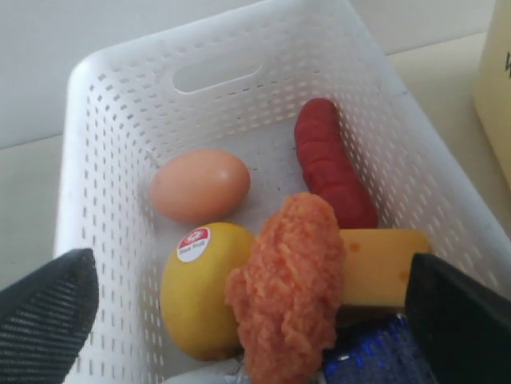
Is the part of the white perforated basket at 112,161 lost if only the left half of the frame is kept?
No.
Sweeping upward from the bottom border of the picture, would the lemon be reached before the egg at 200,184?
Yes.
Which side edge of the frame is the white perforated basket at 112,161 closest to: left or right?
Left.
